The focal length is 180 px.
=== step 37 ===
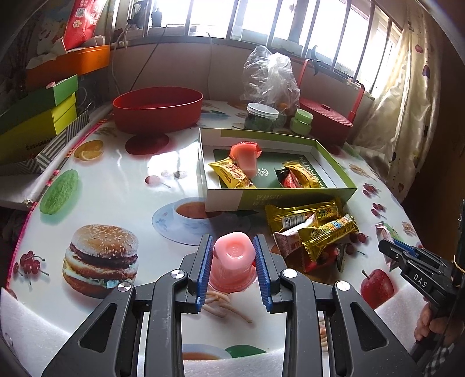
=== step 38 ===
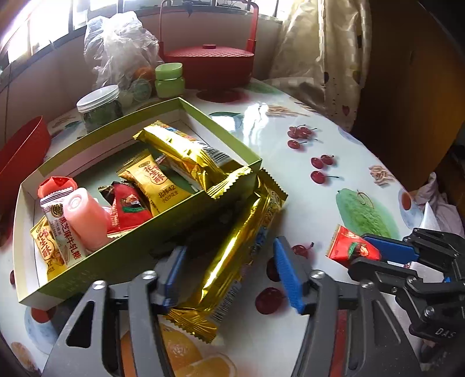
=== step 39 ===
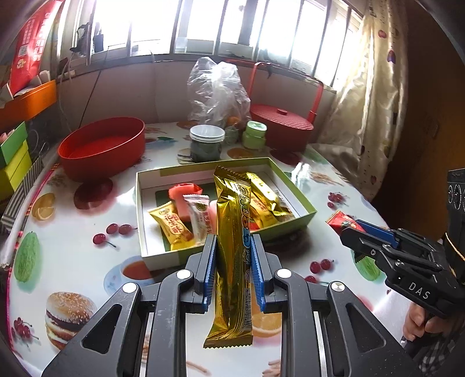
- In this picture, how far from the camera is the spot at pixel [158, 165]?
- 32.9 cm
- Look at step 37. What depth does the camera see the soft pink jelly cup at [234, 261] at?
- 9.8 cm
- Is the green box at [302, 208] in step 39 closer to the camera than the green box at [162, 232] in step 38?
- no
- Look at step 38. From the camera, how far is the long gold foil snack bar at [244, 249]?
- 10.5 cm
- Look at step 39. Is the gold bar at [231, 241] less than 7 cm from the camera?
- no
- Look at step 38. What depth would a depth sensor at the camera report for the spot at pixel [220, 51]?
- 30.4 cm
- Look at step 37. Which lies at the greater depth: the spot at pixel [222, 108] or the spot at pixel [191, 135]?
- the spot at pixel [222, 108]
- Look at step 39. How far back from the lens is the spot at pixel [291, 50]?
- 50.9 cm
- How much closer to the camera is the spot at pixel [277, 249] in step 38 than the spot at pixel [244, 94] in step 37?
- 37.0 cm
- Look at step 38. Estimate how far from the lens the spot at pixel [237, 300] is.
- 10.4 cm
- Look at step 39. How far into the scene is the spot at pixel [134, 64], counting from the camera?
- 38.0 cm
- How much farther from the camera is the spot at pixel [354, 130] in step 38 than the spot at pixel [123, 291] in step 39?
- 50.1 cm
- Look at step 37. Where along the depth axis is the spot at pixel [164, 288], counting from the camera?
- 6.4 cm
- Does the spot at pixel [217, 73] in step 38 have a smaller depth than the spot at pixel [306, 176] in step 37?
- no
